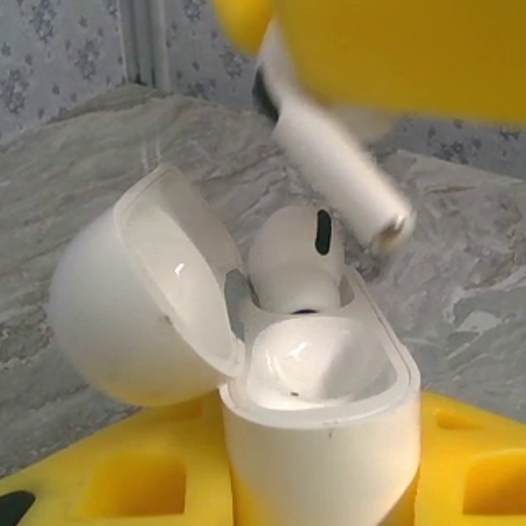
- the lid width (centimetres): 2.0
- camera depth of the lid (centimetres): 5.8
